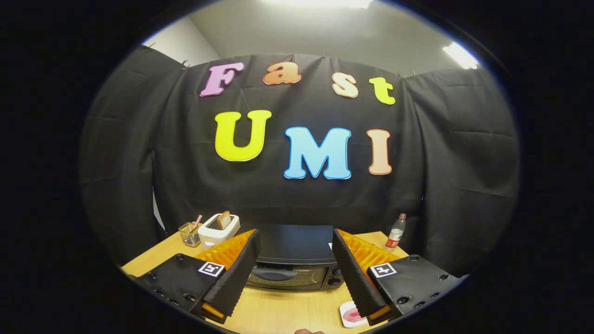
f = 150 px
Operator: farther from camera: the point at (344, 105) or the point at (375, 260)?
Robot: point at (344, 105)
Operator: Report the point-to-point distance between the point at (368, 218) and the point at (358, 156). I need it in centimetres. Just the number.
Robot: 42.5
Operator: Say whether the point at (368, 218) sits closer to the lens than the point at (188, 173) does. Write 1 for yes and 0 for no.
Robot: 0
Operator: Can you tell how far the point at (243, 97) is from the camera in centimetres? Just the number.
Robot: 68.6
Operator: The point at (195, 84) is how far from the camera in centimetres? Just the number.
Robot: 62.7
